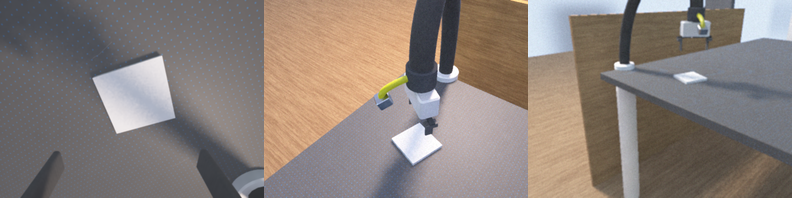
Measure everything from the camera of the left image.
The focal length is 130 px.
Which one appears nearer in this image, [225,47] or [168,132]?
[225,47]

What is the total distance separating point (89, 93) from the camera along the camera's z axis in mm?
195

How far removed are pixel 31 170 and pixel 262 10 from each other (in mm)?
439

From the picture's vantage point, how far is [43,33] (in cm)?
16.3

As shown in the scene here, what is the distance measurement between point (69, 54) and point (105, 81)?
0.06 metres

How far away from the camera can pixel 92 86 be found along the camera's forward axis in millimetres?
191

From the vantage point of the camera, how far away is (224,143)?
235mm

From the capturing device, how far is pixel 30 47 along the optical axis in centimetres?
16.9

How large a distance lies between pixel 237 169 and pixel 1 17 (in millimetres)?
449

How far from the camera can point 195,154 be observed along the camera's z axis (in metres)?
0.24

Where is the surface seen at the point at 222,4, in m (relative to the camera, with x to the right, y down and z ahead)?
(0.106, -0.111, 0.154)

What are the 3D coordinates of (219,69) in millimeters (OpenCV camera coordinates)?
(122, -42, 183)

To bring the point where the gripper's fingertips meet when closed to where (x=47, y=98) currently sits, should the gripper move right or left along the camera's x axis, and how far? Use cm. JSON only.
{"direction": "left", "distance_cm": 12.5}

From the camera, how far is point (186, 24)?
6.36 inches

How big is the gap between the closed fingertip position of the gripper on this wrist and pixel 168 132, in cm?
14.4

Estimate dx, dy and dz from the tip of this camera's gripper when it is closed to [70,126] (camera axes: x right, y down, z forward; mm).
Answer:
(-101, 3, 122)

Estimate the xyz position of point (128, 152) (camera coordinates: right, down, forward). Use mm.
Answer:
(-7, 98, 241)

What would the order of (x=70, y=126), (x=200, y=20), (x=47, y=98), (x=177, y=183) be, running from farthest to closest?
(x=177, y=183), (x=70, y=126), (x=47, y=98), (x=200, y=20)

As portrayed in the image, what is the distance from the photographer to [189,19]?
15.9 centimetres

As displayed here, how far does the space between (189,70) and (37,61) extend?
207 millimetres

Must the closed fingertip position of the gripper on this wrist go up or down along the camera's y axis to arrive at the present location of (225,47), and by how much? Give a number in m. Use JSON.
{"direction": "up", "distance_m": 0.111}

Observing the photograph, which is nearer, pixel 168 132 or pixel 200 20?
pixel 200 20

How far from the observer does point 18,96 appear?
0.20 metres

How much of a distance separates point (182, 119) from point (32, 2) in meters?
0.25

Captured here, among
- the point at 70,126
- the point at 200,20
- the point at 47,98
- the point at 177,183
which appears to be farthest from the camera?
the point at 177,183

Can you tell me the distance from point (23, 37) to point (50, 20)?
0.04m

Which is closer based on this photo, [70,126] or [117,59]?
[117,59]
